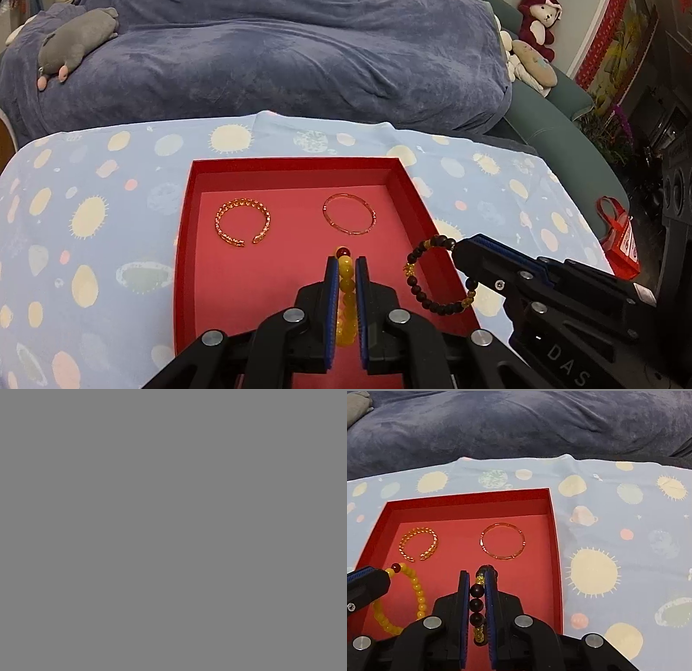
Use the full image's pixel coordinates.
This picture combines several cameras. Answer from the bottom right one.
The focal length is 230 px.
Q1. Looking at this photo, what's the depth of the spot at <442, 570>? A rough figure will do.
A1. 0.28 m

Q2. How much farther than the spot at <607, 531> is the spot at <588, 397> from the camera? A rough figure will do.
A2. 0.44 m

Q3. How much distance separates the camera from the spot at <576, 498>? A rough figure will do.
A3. 0.33 m

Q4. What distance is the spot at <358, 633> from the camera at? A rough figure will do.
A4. 0.21 m

